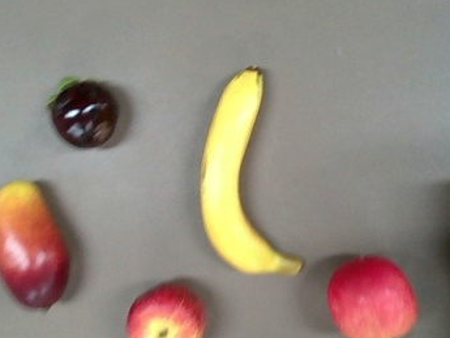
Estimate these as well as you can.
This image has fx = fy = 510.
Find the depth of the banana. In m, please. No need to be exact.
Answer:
Approximately 0.46 m.
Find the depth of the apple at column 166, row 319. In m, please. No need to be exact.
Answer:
Approximately 0.44 m.
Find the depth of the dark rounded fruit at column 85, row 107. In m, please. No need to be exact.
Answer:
Approximately 0.43 m.
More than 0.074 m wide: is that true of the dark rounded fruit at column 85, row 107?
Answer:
No.
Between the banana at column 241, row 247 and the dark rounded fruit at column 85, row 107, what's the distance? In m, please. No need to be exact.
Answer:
Approximately 0.18 m.
